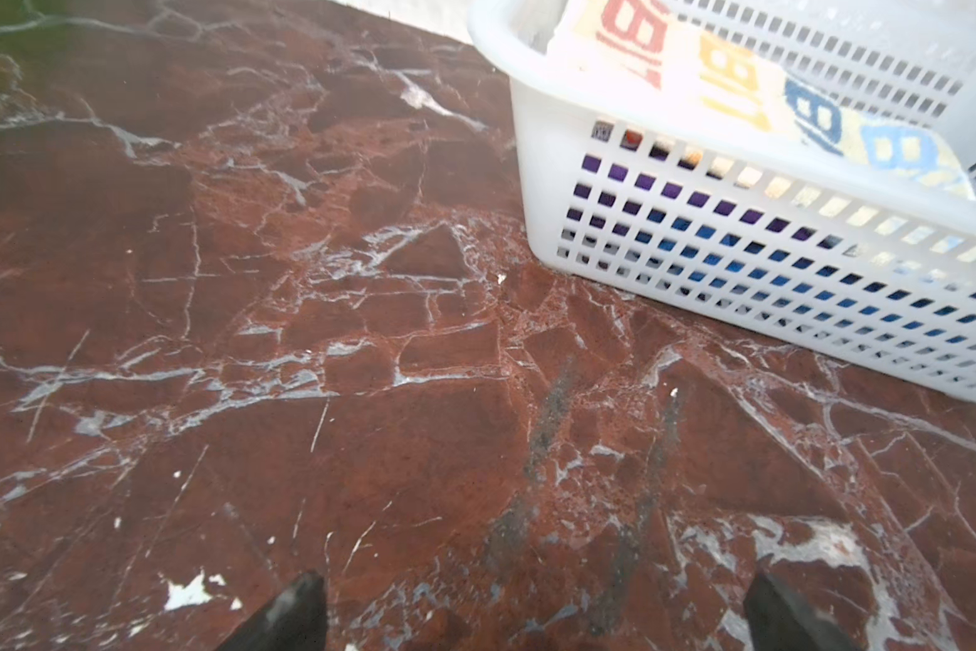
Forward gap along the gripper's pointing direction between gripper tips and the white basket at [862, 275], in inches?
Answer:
4.1in
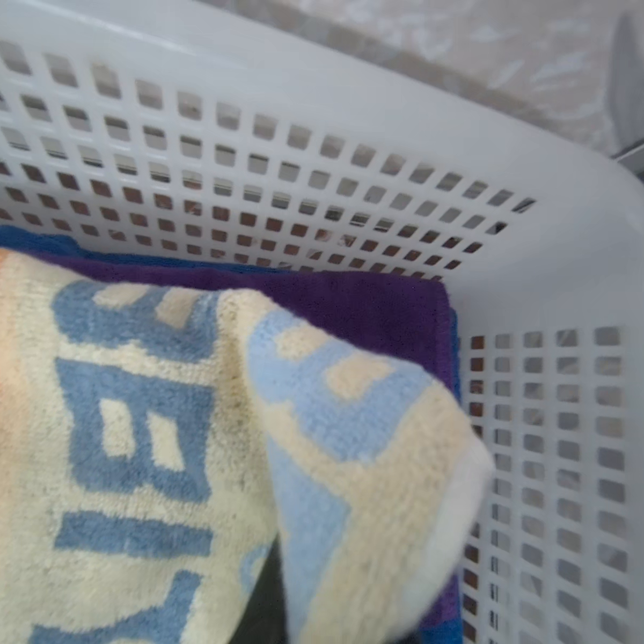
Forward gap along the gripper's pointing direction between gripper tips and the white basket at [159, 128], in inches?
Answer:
2.5in
